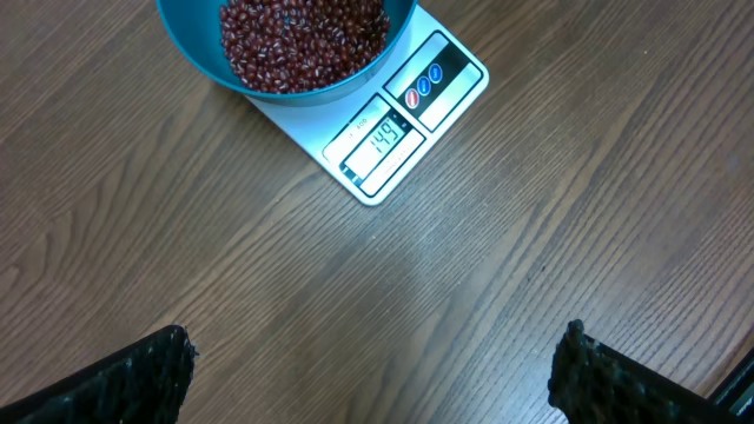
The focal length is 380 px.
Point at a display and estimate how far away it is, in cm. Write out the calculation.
Pixel: (389, 133)
Edge pixels: (352, 171), (396, 123)
Apparent size = sqrt((396 - 352)**2 + (171 - 123)**2) = 65 px
Real size ~ 5.3 cm
Depth = focal length * real size / apparent size = 380 * 5.3 / 65 = 31.0 cm
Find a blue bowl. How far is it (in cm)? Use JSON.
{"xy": [200, 51], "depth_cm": 25.4}
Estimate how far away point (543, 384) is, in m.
0.31
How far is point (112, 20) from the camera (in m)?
0.34
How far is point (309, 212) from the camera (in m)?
0.33
